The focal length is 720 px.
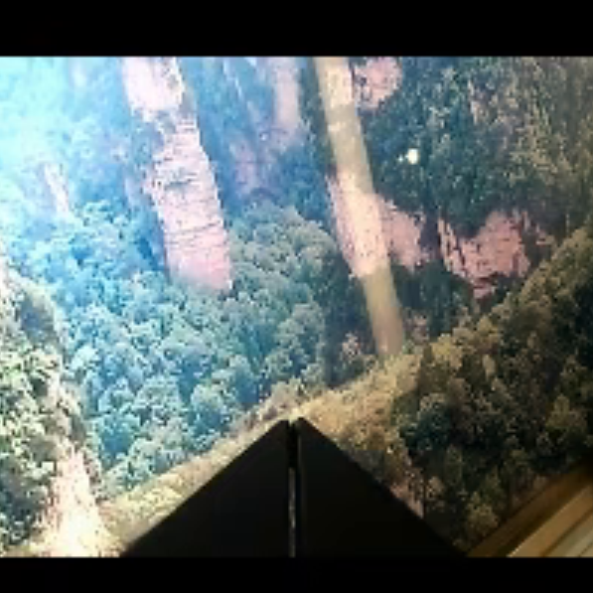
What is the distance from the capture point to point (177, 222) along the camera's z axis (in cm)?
43.2

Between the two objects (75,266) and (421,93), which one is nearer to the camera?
(75,266)

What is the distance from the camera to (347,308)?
1.671 ft

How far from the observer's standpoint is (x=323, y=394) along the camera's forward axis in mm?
496

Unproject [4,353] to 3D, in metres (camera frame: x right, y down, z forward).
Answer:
(-0.153, 0.030, 0.372)

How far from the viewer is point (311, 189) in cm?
49.1

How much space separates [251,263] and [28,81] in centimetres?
16.8

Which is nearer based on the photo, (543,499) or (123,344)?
(123,344)

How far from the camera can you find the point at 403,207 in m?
0.542

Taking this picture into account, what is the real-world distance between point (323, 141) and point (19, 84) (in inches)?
7.98

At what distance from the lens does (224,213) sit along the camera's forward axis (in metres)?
0.452

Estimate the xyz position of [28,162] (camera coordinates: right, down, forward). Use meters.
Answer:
(-0.142, -0.071, 0.380)

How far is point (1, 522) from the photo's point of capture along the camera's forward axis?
14.59 inches

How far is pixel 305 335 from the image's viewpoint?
1.599 ft

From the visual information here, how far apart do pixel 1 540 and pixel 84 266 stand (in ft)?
0.501

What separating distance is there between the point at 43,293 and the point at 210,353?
10.8 cm

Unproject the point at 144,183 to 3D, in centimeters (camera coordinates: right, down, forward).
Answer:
(-8.9, -6.6, 42.0)

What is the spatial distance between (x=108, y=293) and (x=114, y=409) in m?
0.067

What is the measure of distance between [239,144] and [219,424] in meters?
0.178

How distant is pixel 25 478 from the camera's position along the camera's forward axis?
378 mm

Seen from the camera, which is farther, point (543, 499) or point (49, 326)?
point (543, 499)
